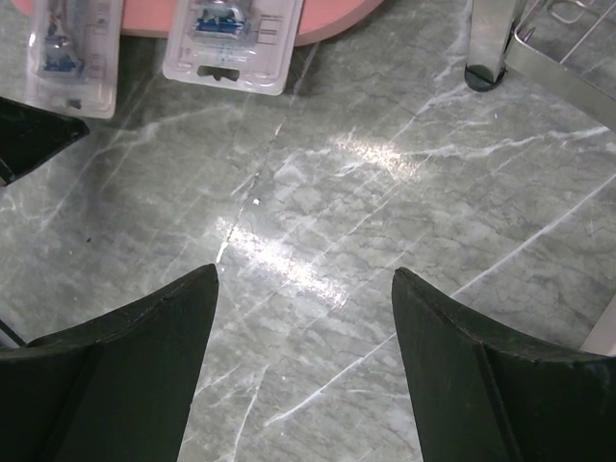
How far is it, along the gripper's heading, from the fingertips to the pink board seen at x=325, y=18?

Looks like 17.7 cm.

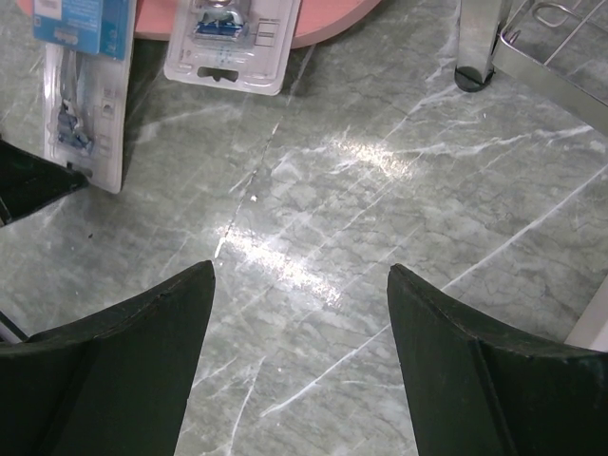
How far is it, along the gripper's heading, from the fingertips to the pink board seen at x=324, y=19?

Looks like 18.3 cm.

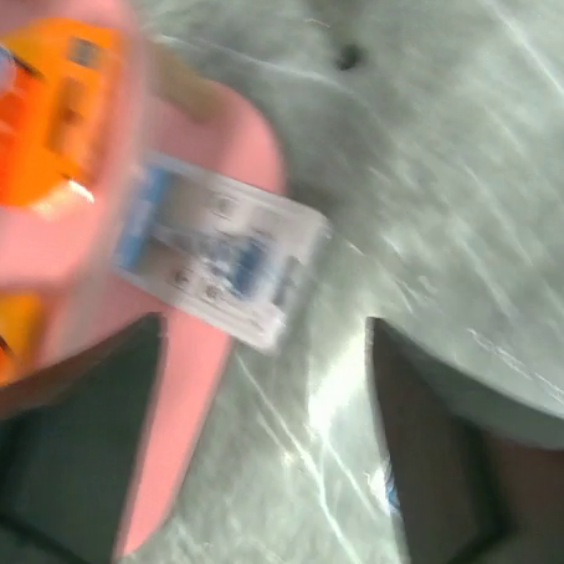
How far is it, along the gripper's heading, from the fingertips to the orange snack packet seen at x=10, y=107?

Looks like 7.2 cm.

